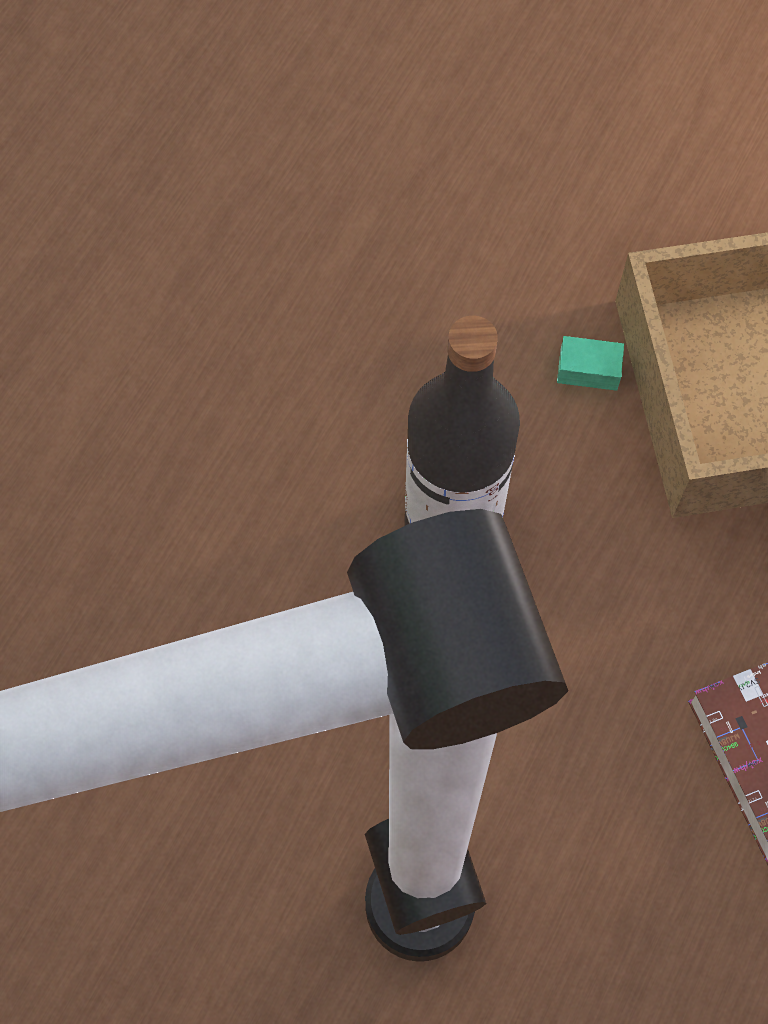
Input: Compare the depth of the bottle at pixel (461, 430) and the surface at (308, 682). Which is farther?
Output: The bottle at pixel (461, 430)
Input: Compare the depth of the surface at (71, 771) and the block at pixel (590, 363). Which is farther?
Output: The block at pixel (590, 363)
Input: Compare the depth of the surface at (674, 482) and the surface at (456, 818). Which is farther?
Output: The surface at (674, 482)
Input: Compare the depth of the surface at (434, 803) and the surface at (598, 380). Which is farther?
Output: The surface at (598, 380)
Input: Kindly provide the distance between the surface at (482, 802) and the block at pixel (590, 363).
Output: Roughly 0.365 m
Input: How far from the camera would you say the surface at (482, 802) is?
Output: Roughly 1.143 m
